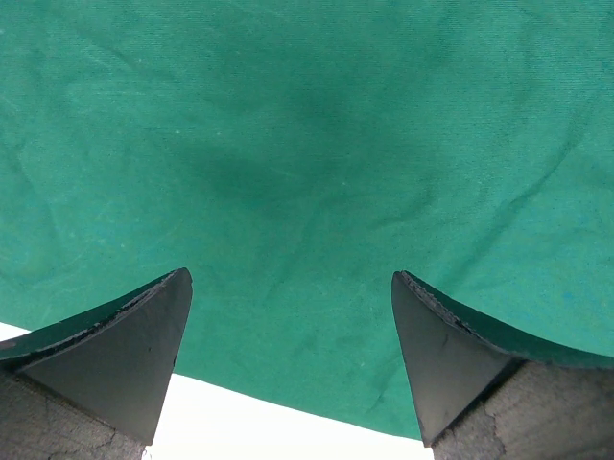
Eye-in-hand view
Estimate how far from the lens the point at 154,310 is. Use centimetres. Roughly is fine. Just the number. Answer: 11
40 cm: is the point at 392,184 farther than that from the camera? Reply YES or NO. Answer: NO.
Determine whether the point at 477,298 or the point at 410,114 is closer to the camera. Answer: point at 410,114
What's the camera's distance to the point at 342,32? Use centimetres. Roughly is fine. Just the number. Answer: 18
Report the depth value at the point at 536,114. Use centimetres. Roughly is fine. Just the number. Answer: 20
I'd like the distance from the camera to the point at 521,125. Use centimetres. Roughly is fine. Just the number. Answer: 21
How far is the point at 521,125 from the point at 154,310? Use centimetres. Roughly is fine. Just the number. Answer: 21
